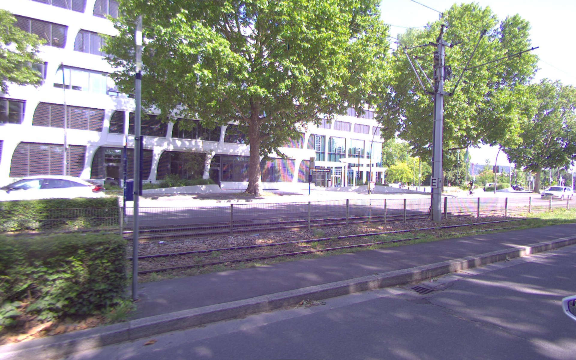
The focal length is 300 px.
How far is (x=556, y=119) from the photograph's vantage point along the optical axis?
44.4 metres

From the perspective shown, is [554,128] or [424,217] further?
[554,128]

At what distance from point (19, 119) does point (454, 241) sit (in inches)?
1345

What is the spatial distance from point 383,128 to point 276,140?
56.4 ft

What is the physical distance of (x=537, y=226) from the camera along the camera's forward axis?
9.86 meters

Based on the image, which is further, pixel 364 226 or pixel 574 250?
pixel 364 226

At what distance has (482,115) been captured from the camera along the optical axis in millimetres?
33056

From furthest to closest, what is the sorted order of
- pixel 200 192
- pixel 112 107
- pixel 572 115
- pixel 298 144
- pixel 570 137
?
pixel 572 115 > pixel 570 137 > pixel 298 144 > pixel 112 107 > pixel 200 192

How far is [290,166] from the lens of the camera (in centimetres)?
3936

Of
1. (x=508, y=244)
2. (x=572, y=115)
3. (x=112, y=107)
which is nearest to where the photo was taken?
(x=508, y=244)

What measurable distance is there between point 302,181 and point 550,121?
39635mm

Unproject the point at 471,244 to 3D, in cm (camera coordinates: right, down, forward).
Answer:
(422, 139, 689)

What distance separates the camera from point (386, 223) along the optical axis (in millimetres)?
10080

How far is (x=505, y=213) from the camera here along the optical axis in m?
14.3

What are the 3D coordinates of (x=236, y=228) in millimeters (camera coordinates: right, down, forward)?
(-1616, 1338, 8935)

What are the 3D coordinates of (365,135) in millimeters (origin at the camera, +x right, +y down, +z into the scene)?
(18147, -10853, 71173)

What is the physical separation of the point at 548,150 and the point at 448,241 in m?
58.7

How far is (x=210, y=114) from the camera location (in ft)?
86.7

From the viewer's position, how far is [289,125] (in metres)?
27.1

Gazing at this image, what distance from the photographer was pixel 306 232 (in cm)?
838

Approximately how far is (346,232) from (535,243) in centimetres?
465

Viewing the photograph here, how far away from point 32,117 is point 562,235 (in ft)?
118

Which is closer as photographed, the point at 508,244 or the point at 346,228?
the point at 508,244
